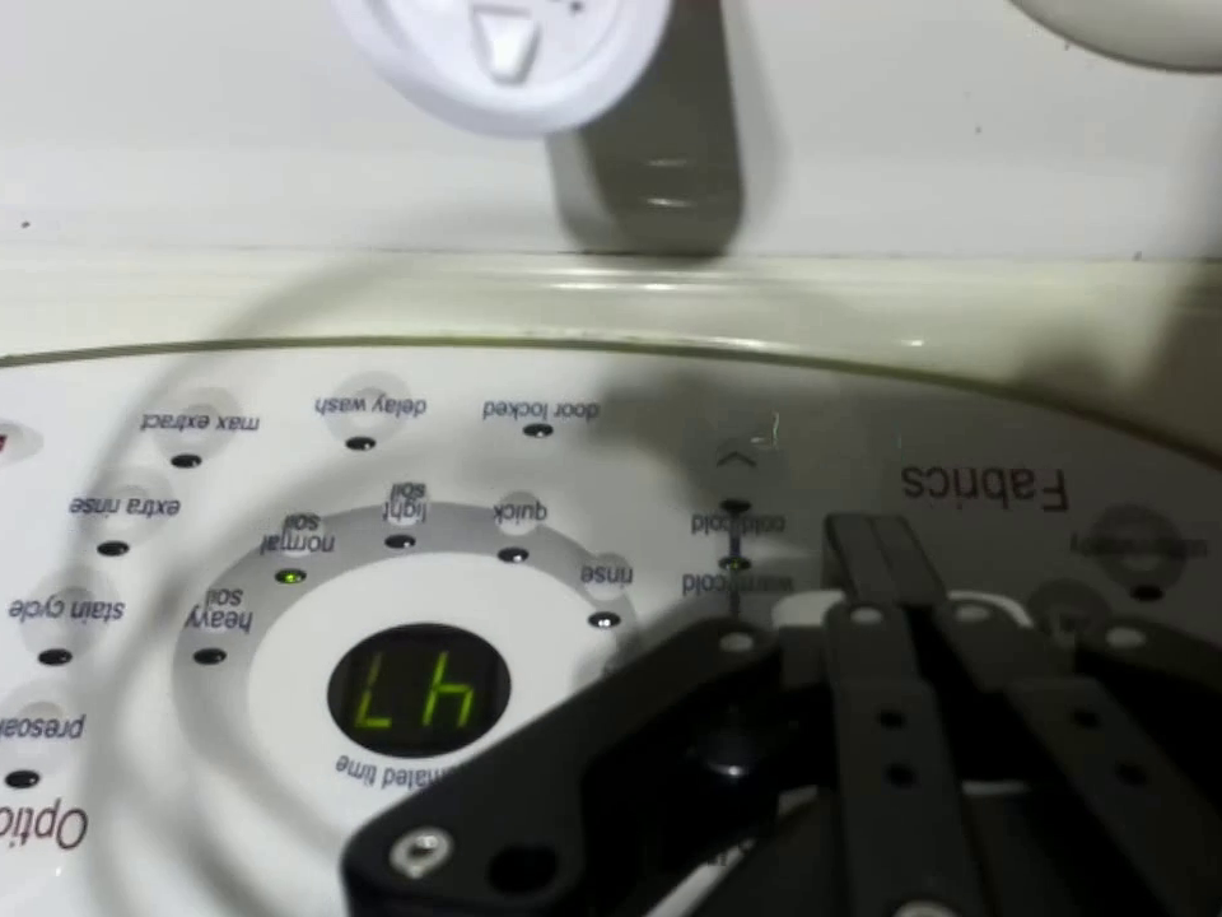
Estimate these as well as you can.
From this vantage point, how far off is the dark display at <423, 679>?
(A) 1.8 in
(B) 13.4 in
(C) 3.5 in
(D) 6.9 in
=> (D) 6.9 in
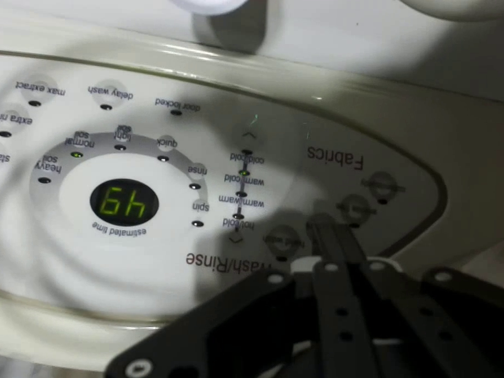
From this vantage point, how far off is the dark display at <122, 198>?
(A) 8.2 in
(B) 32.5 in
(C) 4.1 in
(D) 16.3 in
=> (A) 8.2 in
